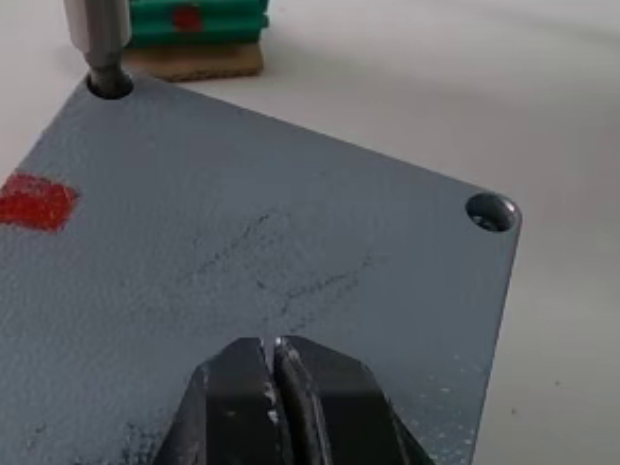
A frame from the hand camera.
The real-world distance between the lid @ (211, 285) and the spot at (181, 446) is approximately 3.9 cm.
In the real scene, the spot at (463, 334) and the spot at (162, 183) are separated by 4.7 cm, point to point.
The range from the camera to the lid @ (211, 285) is 11.3 cm.
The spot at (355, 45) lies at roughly 24.4 cm from the camera.
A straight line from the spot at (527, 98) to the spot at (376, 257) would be 13.8 cm long.
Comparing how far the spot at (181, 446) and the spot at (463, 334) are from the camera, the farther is the spot at (463, 334).
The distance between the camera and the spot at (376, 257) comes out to 12.2 cm.
